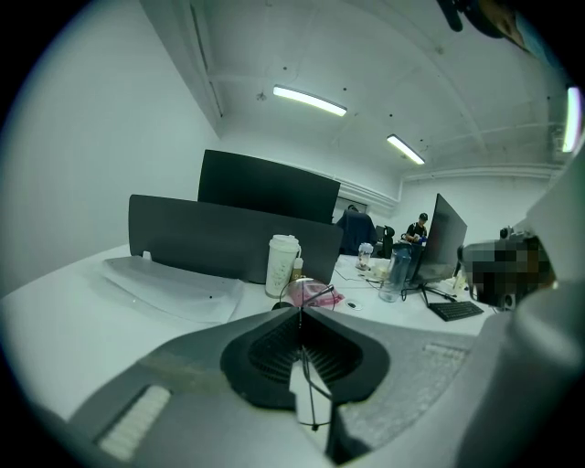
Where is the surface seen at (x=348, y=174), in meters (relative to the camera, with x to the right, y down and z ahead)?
(1.321, -1.555, 3.135)

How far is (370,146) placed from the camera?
290.7 cm

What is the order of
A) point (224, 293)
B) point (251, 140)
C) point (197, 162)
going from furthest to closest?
point (251, 140) → point (197, 162) → point (224, 293)

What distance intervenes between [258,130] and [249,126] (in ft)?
0.800

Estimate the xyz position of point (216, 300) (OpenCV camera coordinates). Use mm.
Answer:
(-176, 141, 266)

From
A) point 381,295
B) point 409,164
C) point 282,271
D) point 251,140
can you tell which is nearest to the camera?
point 282,271

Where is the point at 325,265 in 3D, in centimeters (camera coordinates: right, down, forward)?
(11.1, 10.6, 49.4)

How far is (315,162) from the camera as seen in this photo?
9.759ft

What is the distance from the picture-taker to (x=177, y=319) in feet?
0.715

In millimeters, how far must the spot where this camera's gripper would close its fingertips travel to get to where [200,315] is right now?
260

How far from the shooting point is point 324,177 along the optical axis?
0.591m

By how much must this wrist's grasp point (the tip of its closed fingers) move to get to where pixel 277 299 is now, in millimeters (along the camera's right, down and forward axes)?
(-64, 142, 295)

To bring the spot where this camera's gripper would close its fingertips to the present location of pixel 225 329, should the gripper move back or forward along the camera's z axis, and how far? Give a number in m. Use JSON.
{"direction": "back", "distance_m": 0.043}

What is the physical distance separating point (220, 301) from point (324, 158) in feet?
11.440

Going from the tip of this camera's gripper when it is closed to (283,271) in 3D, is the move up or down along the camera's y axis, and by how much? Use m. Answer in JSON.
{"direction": "down", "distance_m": 0.044}

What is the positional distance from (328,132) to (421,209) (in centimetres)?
304.8

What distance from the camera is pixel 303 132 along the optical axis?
9.226 feet

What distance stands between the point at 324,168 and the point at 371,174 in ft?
4.425

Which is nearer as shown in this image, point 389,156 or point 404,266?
point 404,266

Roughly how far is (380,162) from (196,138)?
4.328m

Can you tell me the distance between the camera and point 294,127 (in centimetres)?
276.3

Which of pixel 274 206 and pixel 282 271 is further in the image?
pixel 274 206

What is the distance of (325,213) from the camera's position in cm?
64.2

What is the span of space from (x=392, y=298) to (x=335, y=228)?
386 mm

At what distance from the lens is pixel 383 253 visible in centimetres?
190.5

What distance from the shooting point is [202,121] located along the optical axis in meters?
1.746

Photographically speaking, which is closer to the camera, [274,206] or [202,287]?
[202,287]
